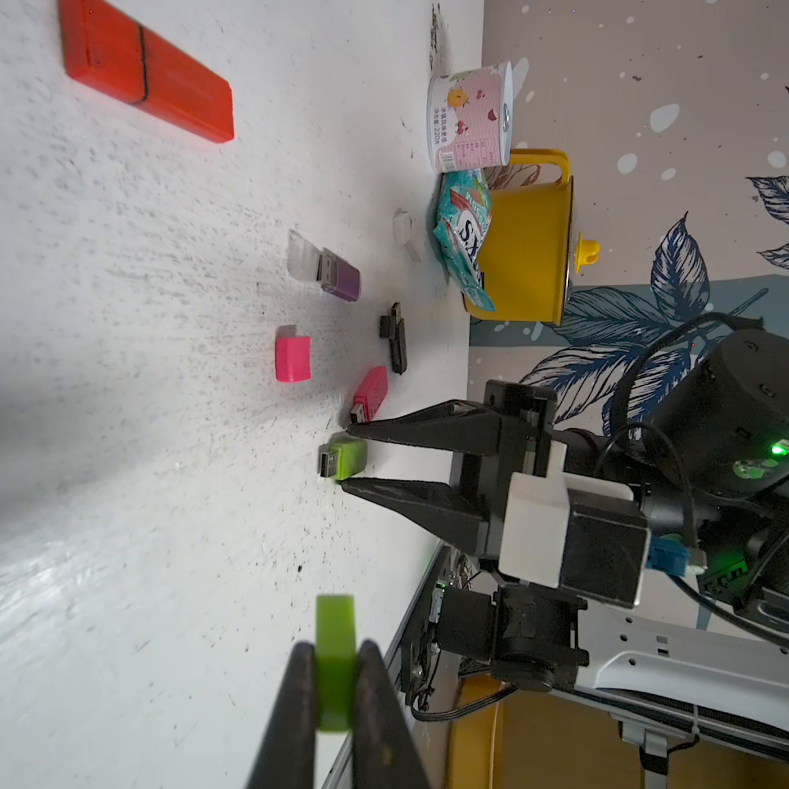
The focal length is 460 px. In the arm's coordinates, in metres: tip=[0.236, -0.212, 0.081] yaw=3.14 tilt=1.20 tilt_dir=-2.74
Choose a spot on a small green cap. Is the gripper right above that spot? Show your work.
Small green cap: pixel (333, 674)
Going straight down, the gripper lands at: (97, 595)
Gap right in the picture ≈ -0.008 m (as if seen from straight overhead; perspective puts the point's pixel right of the landing spot)
Gap up in the picture ≈ 0.003 m
Picture right, in the arm's axes = (cos(yaw), sin(yaw)) = (cos(3.14), sin(3.14)) = (-1.000, 0.002)
Picture up, in the arm's axes = (-sin(yaw), cos(yaw)) = (-0.002, -1.000)
Move = gap right × picture right + gap up × picture up = -0.008 × (-1.000, 0.002) + 0.003 × (-0.002, -1.000) = (0.008, -0.003) m
New position = tip + move = (0.236, -0.212) + (0.008, -0.003) = (0.244, -0.215) m
Distance to move = √(0.008² + (-0.003)²) = 0.009 m
Lined up (within 0.02 m)? 0.009 < 0.02, so yes
